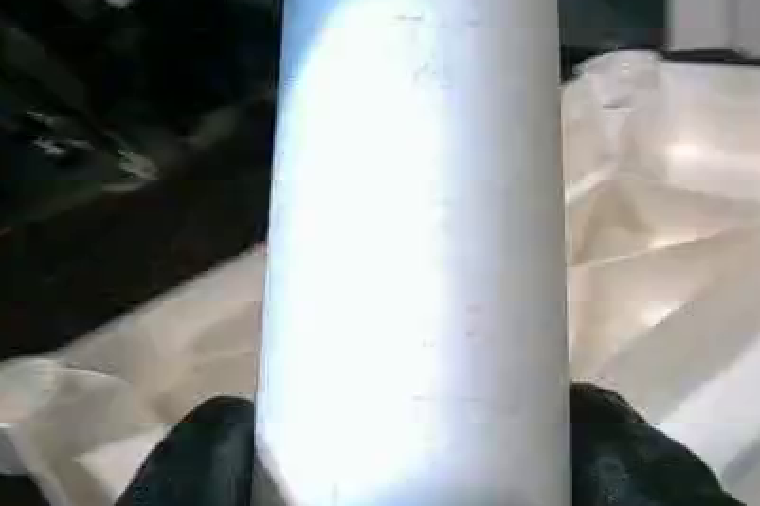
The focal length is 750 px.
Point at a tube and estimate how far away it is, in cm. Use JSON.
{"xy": [416, 326], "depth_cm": 8.5}
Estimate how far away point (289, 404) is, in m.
0.088
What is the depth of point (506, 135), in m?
0.093
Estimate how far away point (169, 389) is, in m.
0.365
